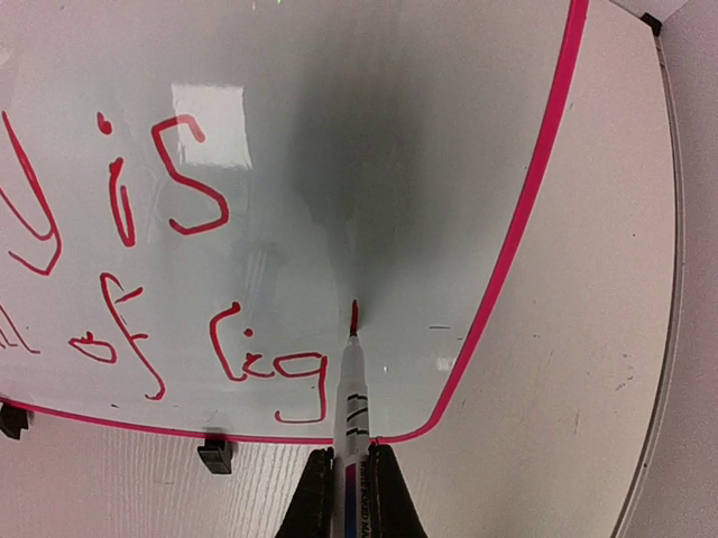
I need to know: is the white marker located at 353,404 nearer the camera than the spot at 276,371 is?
yes
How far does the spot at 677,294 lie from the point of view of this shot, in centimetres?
27.8 cm
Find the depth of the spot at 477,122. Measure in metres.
0.112 m
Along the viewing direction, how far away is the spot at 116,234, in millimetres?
122 mm
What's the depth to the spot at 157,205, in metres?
0.118 m
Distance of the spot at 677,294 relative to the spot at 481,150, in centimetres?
32.0 cm
